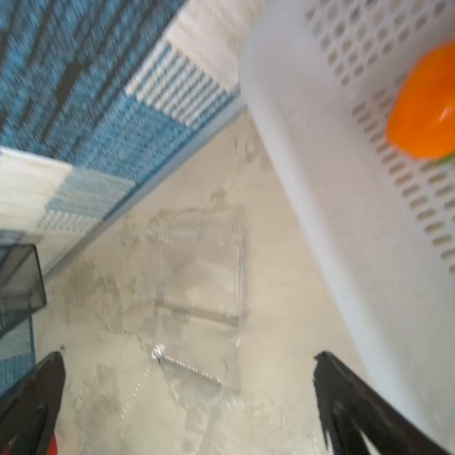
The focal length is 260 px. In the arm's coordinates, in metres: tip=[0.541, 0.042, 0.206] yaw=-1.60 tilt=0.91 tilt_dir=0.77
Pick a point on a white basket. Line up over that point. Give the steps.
White basket: pixel (433, 243)
Spot straight below the gripper: (332, 306)
Offset right in the picture ≈ 0.070 m
Offset up in the picture ≈ 0.050 m
Picture right, in the arm's axes = (cos(yaw), sin(yaw)) = (cos(-1.60), sin(-1.60)) = (-0.029, -1.000)
Picture up, in the arm's axes = (-sin(yaw), cos(yaw)) = (1.000, -0.029)
Move = offset right · picture right + offset up · picture up = 0.070 · (-0.029, -1.000) + 0.050 · (1.000, -0.029) = (0.048, -0.071) m
Goal = tip + move = (0.541, 0.042) + (0.048, -0.071) = (0.589, -0.029) m
Length of the move = √(0.048² + (-0.071)²) = 0.086 m
Lined up to begin with (within 0.02 m)? 0.086 ≥ 0.02, so no
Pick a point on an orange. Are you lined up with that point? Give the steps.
Orange: pixel (435, 111)
Spot straight below the gripper: (332, 306)
Offset right in the picture ≈ 0.077 m
Offset up in the picture ≈ 0.117 m
Picture right, in the arm's axes = (cos(yaw), sin(yaw)) = (cos(-1.60), sin(-1.60)) = (-0.029, -1.000)
Picture up, in the arm's axes = (-sin(yaw), cos(yaw)) = (1.000, -0.029)
Move = offset right · picture right + offset up · picture up = 0.077 · (-0.029, -1.000) + 0.117 · (1.000, -0.029) = (0.115, -0.080) m
Goal = tip + move = (0.541, 0.042) + (0.115, -0.080) = (0.656, -0.038) m
Length of the move = √(0.115² + (-0.080)²) = 0.140 m
Lined up (within 0.02 m)? 0.140 ≥ 0.02, so no
